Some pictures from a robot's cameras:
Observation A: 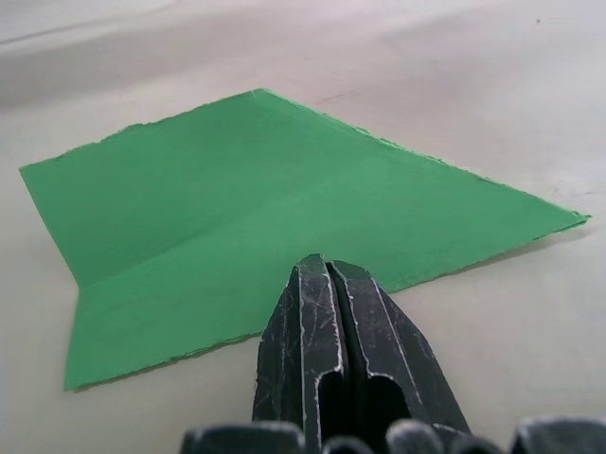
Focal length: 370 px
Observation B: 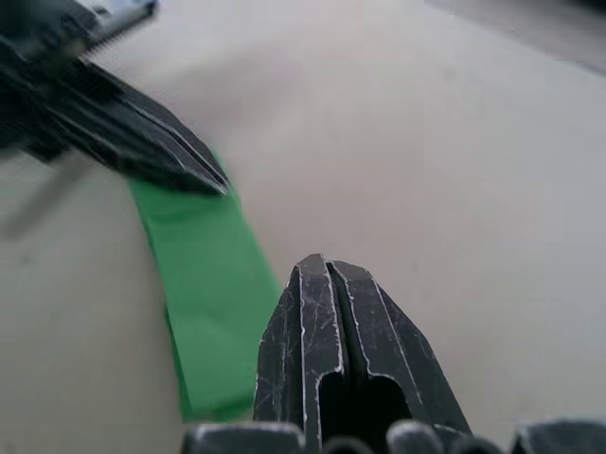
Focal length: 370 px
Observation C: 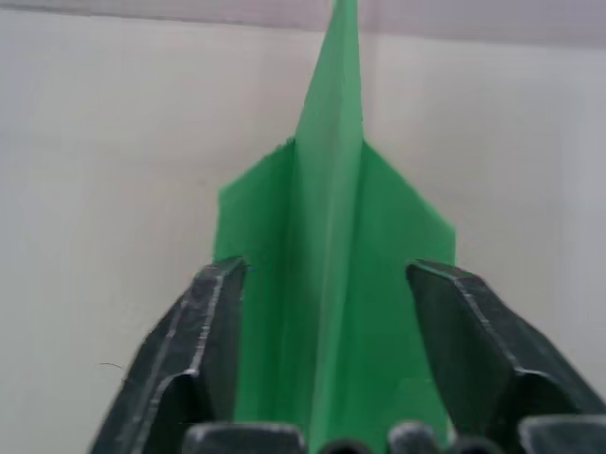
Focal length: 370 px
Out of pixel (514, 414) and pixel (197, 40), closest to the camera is pixel (514, 414).
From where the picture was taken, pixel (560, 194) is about 14 cm away.
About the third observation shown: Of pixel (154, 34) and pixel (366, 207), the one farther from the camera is pixel (154, 34).
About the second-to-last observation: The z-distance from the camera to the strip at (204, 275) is 13 cm.
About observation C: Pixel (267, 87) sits 15 cm from the camera.
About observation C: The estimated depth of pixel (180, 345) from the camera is 6 cm.
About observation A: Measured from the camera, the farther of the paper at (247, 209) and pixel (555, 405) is the paper at (247, 209).
